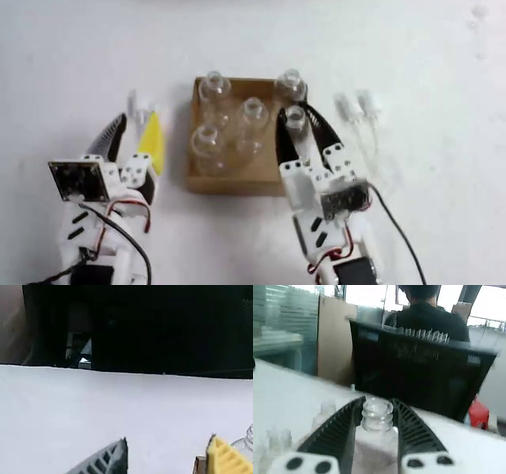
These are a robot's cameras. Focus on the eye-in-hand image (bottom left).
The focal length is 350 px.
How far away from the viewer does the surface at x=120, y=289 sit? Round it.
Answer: 60 cm
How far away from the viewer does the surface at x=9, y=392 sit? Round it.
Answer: 44 cm
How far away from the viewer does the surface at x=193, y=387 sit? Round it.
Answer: 47 cm
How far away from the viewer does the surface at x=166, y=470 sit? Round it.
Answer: 35 cm
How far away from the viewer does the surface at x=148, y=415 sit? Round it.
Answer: 42 cm
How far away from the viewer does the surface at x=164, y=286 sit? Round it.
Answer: 58 cm
